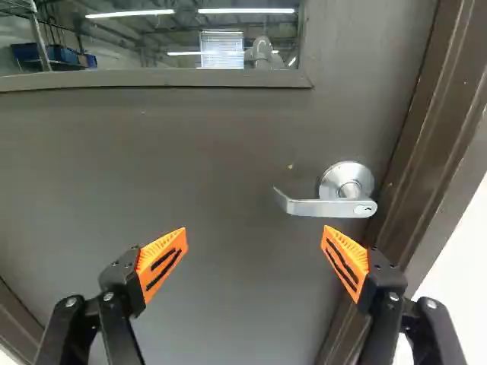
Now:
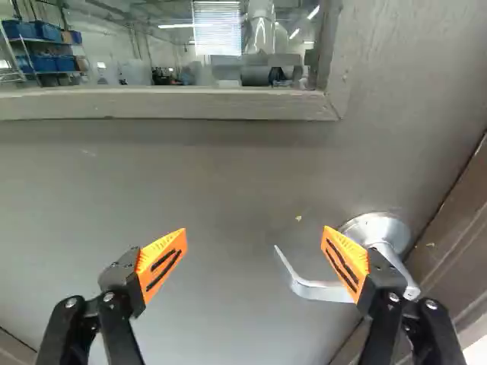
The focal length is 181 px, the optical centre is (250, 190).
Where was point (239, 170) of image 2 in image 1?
[245, 127]
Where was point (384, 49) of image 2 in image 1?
[336, 40]
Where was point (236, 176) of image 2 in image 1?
[243, 132]
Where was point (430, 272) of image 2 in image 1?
[391, 204]
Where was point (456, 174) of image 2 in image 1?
[400, 126]
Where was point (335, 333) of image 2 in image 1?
[328, 290]
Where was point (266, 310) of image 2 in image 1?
[267, 262]
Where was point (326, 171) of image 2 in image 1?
[306, 126]
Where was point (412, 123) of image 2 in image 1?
[361, 89]
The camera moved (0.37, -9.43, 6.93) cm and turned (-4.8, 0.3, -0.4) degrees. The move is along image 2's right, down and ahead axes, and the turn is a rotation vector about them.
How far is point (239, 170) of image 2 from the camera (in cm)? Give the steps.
In image 1: (245, 127)
Lens distortion: small
Without the rotation = (245, 127) rotated by (4.8, -0.3, 0.4) degrees = (244, 109)
Disparity in y = 109 - 170 = -61 px
Pixels from centre = 109 - 190 = -81 px
Depth = (focal length * move down - pixels from centre * move ahead) / disparity = (181 * (-9.43) - (-81) * 6.93) / (-61) = (-1706.83 - (-561.33)) / (-61) = -1145.5 / (-61) = 18.8 cm
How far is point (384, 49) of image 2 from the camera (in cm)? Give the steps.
In image 1: (336, 40)
Lens distortion: small
Without the rotation = (336, 40) rotated by (4.8, -0.3, 0.4) degrees = (343, 14)
Disparity in x = 343 - 384 = -41 px
Pixels from centre = 343 - 250 = 93 px
Depth = (focal length * move right - pixels from centre * move ahead) / disparity = (181 * 0.37 - 93 * 6.93) / (-41) = (66.97 - 644.49) / (-41) = -577.52 / (-41) = 14.1 cm
